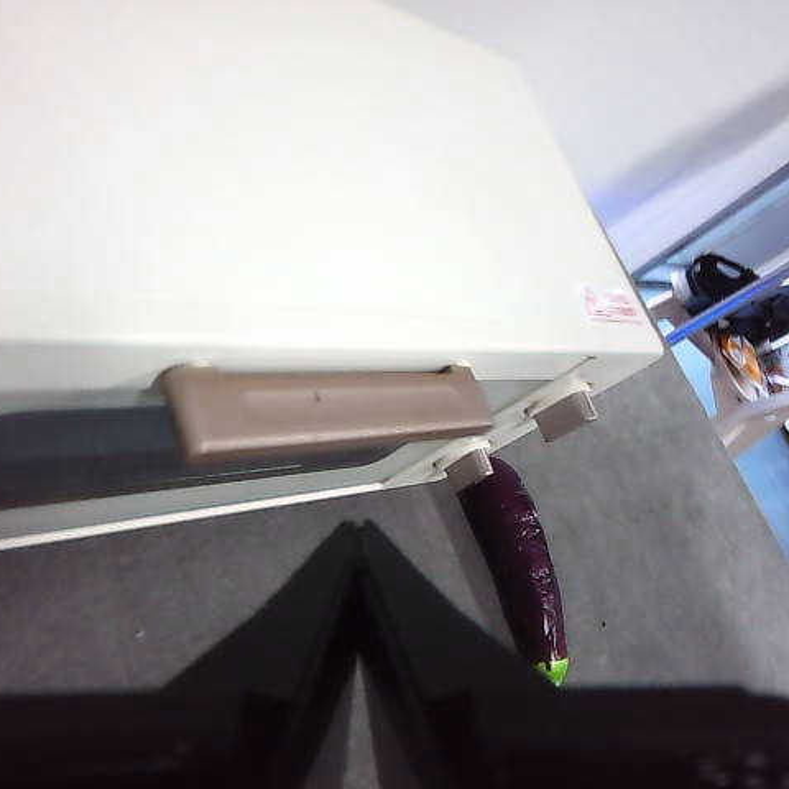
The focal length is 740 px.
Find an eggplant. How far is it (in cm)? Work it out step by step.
Position in the image: (498, 505)
Edge pixels: (493, 583), (551, 561)
Size in pixels = √((551 − 493)² + (583 − 561)²) = 62 px
Actual size ≈ 4.2 cm
Distance from the camera = focal length × actual size / size in pixels = 740 × 4.2 / 62 = 50.1 cm
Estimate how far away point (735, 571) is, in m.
0.732
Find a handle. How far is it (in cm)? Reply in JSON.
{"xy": [232, 415], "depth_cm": 20.7}
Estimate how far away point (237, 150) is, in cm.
24.4
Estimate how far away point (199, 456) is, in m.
0.199
